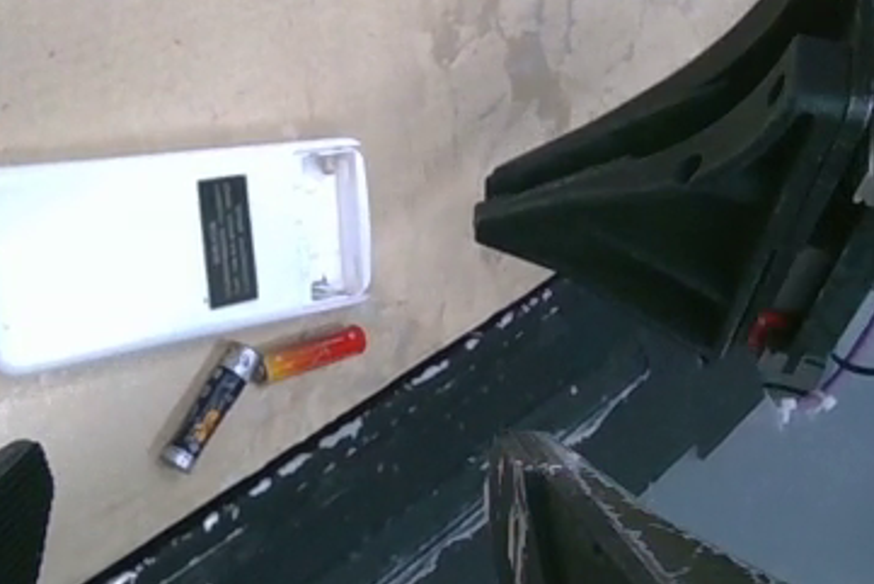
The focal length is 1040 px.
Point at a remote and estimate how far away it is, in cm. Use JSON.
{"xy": [95, 258], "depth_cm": 27.4}
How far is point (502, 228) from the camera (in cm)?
30.8
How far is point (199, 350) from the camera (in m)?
0.319
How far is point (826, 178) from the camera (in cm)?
23.4
